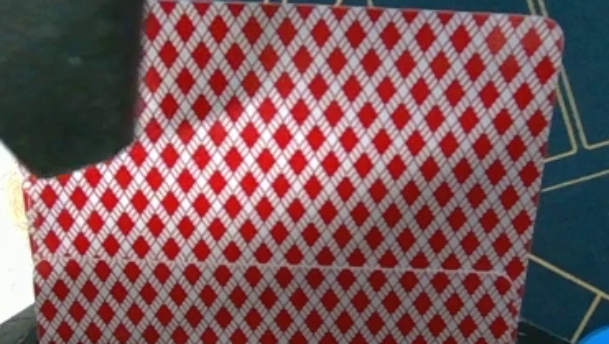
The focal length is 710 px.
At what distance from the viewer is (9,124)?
59mm

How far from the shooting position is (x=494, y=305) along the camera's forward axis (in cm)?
9.5

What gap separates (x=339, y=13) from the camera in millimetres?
88

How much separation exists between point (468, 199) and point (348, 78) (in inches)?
0.86

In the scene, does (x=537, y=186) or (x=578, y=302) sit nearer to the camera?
(x=537, y=186)

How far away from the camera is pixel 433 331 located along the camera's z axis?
9.5 cm

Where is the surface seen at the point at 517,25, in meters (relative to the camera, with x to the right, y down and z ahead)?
(0.026, -0.018, 0.088)

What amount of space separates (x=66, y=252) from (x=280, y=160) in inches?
1.21

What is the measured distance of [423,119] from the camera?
9.0 cm

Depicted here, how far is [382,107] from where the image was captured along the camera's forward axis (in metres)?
0.09

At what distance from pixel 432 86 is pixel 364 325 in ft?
0.11

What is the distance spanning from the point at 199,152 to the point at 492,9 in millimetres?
220

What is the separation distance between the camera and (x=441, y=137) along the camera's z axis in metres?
0.09

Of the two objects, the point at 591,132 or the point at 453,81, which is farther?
the point at 591,132

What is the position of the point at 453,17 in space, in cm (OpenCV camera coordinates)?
(1.8, -1.9, 8.8)

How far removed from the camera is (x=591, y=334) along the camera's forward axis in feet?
0.92

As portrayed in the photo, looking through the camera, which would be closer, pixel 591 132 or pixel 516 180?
pixel 516 180

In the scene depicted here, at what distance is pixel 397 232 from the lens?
9.2 cm

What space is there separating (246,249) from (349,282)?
0.56 inches

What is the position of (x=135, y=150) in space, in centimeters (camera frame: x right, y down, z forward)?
(-2.2, -0.3, 9.0)

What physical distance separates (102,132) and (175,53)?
31 mm
